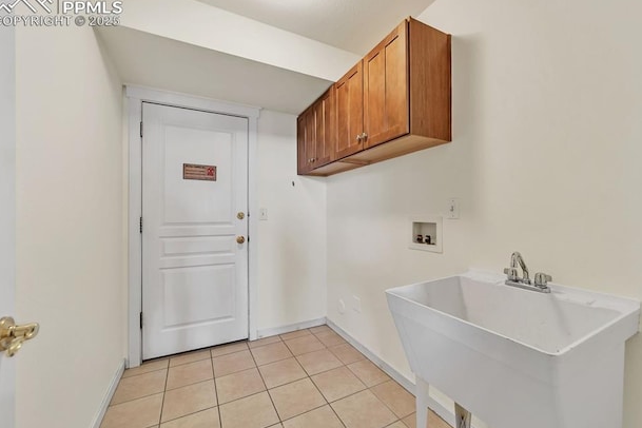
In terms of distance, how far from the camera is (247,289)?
2573mm

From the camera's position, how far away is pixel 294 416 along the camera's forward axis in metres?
1.58

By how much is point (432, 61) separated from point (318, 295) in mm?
2329

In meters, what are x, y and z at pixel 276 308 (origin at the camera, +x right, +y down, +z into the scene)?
(-0.44, 0.95, 2.69)

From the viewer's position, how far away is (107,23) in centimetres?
147

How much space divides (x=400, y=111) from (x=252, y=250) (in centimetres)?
184

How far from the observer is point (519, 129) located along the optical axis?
3.88 feet

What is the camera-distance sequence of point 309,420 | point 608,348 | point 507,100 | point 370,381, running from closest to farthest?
point 608,348
point 507,100
point 309,420
point 370,381

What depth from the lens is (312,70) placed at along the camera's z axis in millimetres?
1988

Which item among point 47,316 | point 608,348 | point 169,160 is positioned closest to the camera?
point 608,348

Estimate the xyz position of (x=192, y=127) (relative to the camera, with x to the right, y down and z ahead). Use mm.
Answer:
(-1129, -766, 2386)

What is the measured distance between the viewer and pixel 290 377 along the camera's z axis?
1957 millimetres

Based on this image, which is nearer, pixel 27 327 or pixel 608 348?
pixel 27 327

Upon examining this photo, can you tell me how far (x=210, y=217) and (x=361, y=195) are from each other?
4.48 feet

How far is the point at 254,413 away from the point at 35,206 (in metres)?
1.52

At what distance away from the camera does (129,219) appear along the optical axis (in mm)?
2174

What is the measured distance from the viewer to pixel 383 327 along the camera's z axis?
2019 millimetres

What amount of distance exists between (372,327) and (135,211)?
6.99 feet

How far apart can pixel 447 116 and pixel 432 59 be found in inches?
12.3

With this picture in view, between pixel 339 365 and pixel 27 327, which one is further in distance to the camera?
pixel 339 365

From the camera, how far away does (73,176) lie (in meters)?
1.26

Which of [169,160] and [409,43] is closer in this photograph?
[409,43]

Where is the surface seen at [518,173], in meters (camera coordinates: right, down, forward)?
(0.89, -0.18, 1.18)
